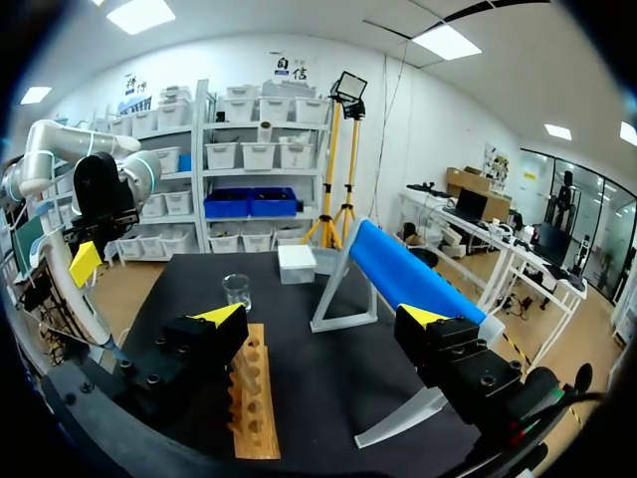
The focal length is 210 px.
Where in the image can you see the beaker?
(237, 291)

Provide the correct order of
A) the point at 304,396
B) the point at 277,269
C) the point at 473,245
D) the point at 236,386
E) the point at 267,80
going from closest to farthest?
the point at 236,386 → the point at 304,396 → the point at 277,269 → the point at 267,80 → the point at 473,245

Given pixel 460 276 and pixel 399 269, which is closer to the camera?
pixel 399 269

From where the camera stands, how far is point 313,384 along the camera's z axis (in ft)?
1.020

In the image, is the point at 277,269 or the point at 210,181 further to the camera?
the point at 210,181

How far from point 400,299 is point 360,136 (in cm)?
243.4

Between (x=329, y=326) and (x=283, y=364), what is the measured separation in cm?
14.5

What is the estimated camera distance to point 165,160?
54.47 inches

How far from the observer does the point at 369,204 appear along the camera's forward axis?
2.666 m

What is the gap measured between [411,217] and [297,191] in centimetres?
165.4

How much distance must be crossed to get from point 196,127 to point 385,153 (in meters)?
2.168

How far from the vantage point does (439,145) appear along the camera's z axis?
2620 mm

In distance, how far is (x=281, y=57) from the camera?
1711 mm

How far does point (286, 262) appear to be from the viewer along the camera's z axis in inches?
23.61

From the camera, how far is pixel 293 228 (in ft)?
7.475

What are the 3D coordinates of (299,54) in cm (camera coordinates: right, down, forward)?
(-26.9, -202.9, 174.0)

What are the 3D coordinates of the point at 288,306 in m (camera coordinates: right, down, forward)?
(-0.090, 0.190, 0.517)

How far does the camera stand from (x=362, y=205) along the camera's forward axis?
8.703 feet
